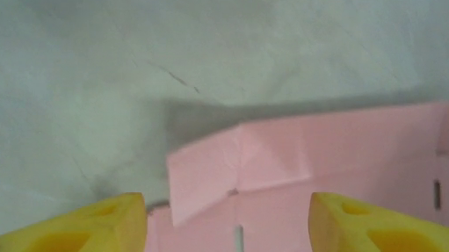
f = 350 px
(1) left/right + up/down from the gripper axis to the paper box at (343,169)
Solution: 7.2cm to the right / 6.7cm down
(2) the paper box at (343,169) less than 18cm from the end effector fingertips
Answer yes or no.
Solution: yes
